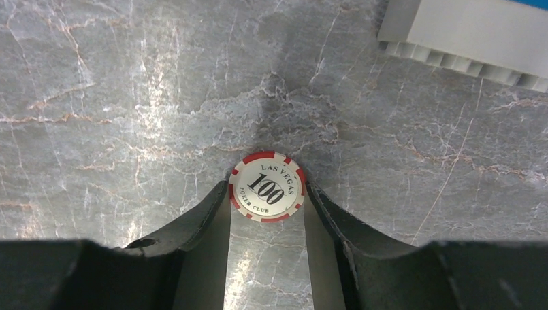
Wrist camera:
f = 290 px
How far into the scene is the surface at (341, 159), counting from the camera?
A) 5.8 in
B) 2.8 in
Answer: A
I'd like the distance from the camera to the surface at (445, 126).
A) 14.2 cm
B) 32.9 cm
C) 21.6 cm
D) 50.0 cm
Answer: A
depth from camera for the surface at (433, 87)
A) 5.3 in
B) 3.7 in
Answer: A
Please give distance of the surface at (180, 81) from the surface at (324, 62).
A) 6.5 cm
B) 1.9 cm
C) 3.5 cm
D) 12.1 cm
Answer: A
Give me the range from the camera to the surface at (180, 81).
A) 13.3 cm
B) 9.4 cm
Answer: A
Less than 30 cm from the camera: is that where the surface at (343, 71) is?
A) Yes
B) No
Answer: A
